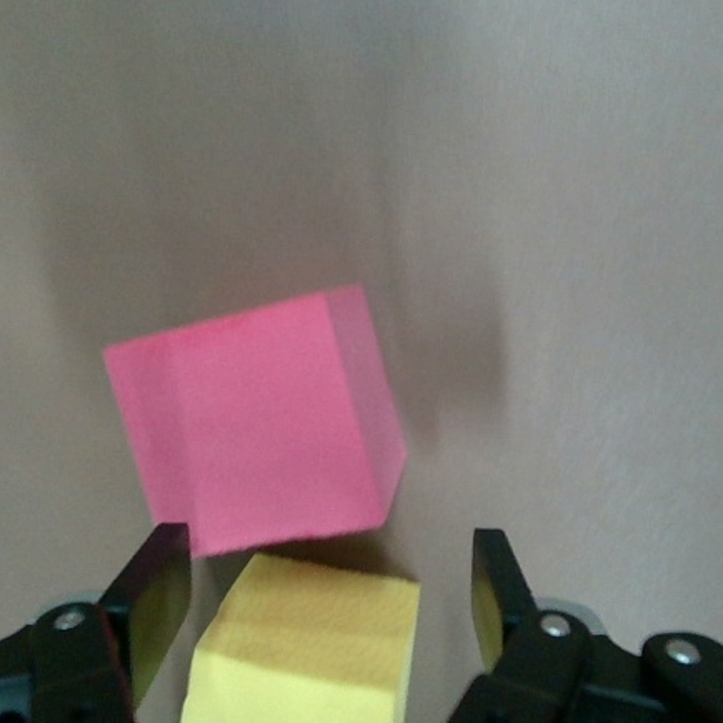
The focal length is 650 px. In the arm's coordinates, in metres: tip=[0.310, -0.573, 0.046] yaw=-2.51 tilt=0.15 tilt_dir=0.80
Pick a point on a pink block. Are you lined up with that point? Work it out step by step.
Pink block: pixel (260, 418)
Where the gripper would land: (365, 494)
Offset right in the image ≈ -0.017 m
Offset up in the image ≈ 0.041 m
Image right, in the arm's axes = (cos(yaw), sin(yaw)) = (cos(-2.51), sin(-2.51)) = (-0.807, -0.590)
Image up, in the arm's axes = (-sin(yaw), cos(yaw)) = (0.590, -0.807)
Move = offset right × image right + offset up × image up = -0.017 × (-0.807, -0.590) + 0.041 × (0.590, -0.807) = (0.038, -0.023) m
Target = tip + move = (0.310, -0.573) + (0.038, -0.023) = (0.348, -0.596) m
Distance to move = √(0.038² + (-0.023)²) = 0.044 m
Lined up (within 0.02 m)? 0.044 ≥ 0.02, so no
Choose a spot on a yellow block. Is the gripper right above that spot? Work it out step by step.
Yellow block: pixel (309, 643)
Where the gripper would land: (365, 494)
Offset right in the image ≈ -0.009 m
Offset up in the image ≈ -0.024 m
Image right, in the arm's axes = (cos(yaw), sin(yaw)) = (cos(-2.51), sin(-2.51)) = (-0.807, -0.590)
Image up, in the arm's axes = (-sin(yaw), cos(yaw)) = (0.590, -0.807)
Move = offset right × image right + offset up × image up = -0.009 × (-0.807, -0.590) + (-0.024) × (0.590, -0.807) = (-0.007, 0.025) m
Target = tip + move = (0.310, -0.573) + (-0.007, 0.025) = (0.303, -0.548) m
Distance to move = √((-0.007)² + 0.025²) = 0.026 m
Lined up (within 0.02 m)? 0.026 ≥ 0.02, so no
